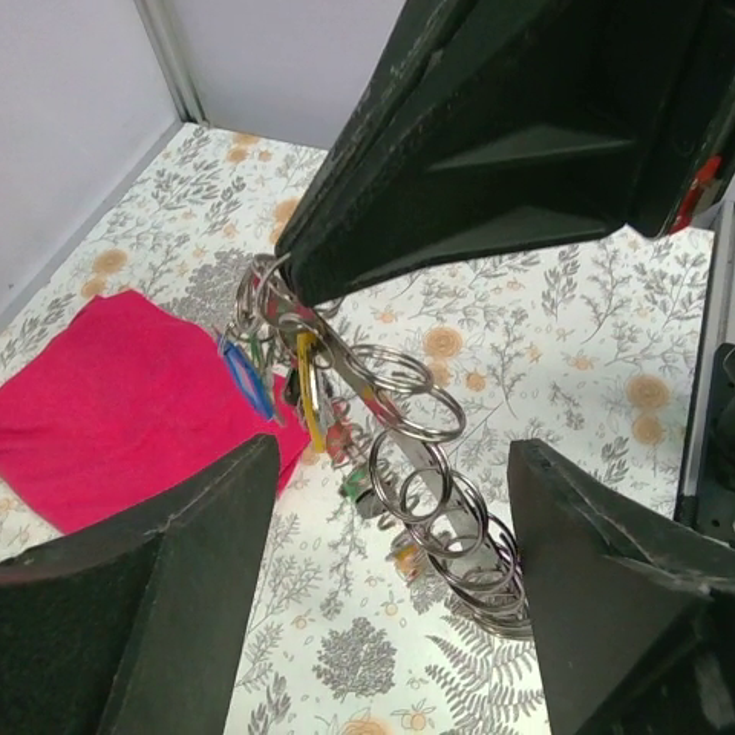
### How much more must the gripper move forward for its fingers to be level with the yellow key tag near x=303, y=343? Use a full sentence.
In the pointing direction, the distance still to close between the jaws and the yellow key tag near x=303, y=343 is 15mm.

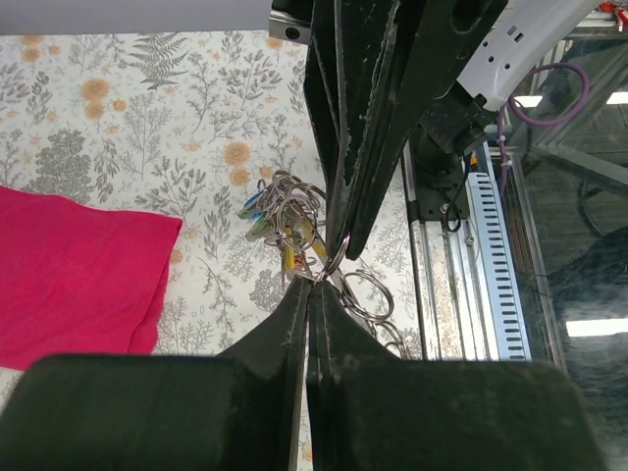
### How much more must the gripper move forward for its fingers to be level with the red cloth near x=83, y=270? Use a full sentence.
In the pointing direction, the distance still to close between the jaws and the red cloth near x=83, y=270 is 200mm.

